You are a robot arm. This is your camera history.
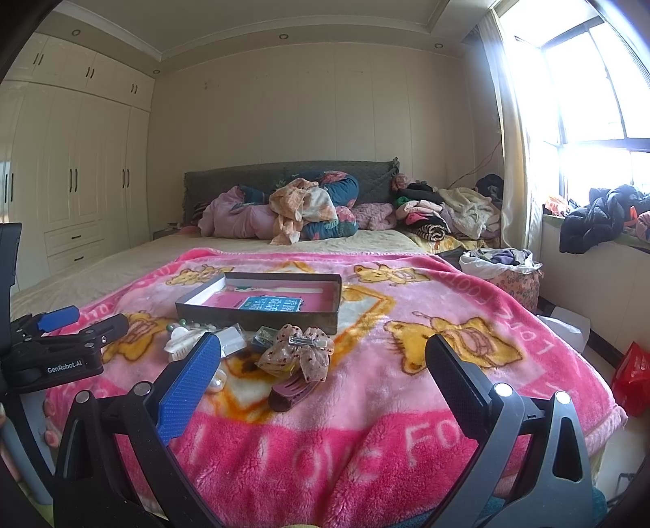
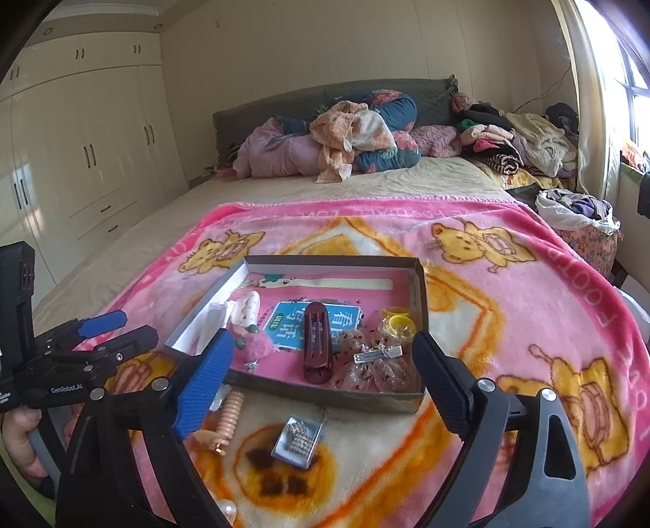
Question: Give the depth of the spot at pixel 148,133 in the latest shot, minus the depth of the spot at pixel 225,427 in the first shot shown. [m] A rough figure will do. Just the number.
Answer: 1.7

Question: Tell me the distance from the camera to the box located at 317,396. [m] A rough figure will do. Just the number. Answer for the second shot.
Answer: 0.2

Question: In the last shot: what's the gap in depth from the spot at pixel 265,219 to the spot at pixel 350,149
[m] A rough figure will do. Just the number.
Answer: 0.4

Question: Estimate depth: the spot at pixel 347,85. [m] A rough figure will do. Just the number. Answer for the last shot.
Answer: 1.7

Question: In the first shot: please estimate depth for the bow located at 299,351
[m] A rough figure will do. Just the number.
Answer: 0.3

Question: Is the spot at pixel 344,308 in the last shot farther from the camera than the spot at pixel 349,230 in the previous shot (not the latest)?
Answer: no

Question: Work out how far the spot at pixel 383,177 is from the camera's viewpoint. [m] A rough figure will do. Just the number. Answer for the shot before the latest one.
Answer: 2.2

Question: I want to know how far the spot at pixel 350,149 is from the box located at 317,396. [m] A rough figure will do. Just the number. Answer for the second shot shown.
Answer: 1.1

